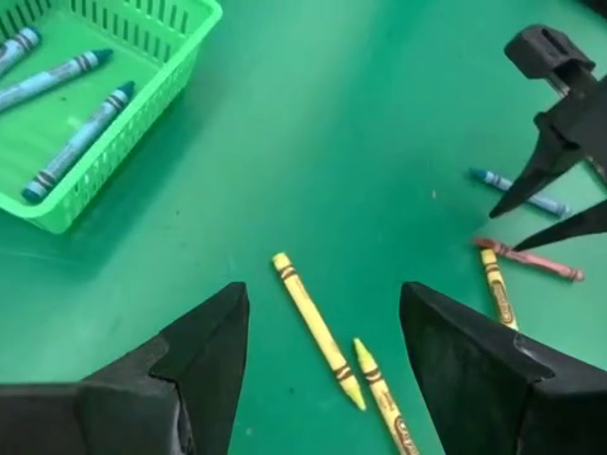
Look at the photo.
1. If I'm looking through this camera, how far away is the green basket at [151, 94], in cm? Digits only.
18.3
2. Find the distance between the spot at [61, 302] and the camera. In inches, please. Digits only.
7.6
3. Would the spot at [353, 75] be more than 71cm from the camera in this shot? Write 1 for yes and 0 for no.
0
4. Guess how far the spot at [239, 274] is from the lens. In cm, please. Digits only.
22.9
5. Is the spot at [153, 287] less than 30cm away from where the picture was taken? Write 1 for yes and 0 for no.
1
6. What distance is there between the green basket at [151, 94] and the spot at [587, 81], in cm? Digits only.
23.0
